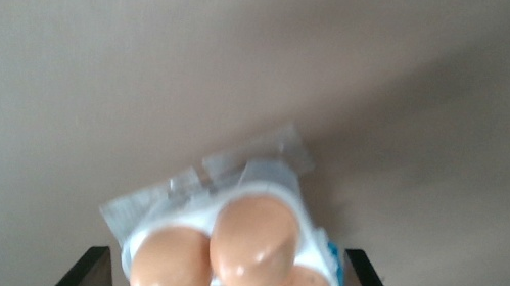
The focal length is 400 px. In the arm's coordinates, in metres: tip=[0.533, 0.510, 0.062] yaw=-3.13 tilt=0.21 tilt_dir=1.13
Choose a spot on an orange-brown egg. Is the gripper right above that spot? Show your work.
Orange-brown egg: at (171, 266)
Going straight down, the gripper lands at: (233, 244)
Gap right in the picture ≈ -0.030 m
Gap up in the picture ≈ -0.016 m
Picture right, in the arm's axes = (cos(yaw), sin(yaw)) = (cos(-3.13), sin(-3.13)) = (-1.000, -0.012)
Picture up, in the arm's axes = (-sin(yaw), cos(yaw)) = (0.012, -1.000)
Move = gap right × picture right + gap up × picture up = -0.030 × (-1.000, -0.012) + (-0.016) × (0.012, -1.000) = (0.030, 0.016) m
New position = tip + move = (0.533, 0.510) + (0.030, 0.016) = (0.563, 0.526) m
Distance to move = √(0.030² + 0.016²) = 0.034 m
Lined up (within 0.02 m)? 0.034 ≥ 0.02, so no
